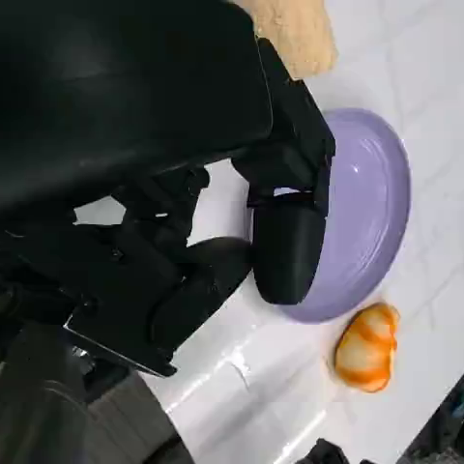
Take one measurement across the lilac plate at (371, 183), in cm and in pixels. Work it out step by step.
True span ≈ 19.5 cm
Edge pixels: (331, 318), (377, 116)
Apparent span = √((377 − 331)² + (318 − 116)²) = 207 px
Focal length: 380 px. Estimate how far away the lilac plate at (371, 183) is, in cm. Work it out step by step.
Distance = focal length × true span / apparent span = 380 × 19.5 / 207 = 35.8 cm
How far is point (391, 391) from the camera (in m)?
0.533
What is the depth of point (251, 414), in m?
0.375
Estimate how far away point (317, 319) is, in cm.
36.3
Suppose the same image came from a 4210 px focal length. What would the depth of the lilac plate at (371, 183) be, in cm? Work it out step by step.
Distance = focal length × true span / apparent span = 4210 × 19.5 / 207 = 396.6 cm
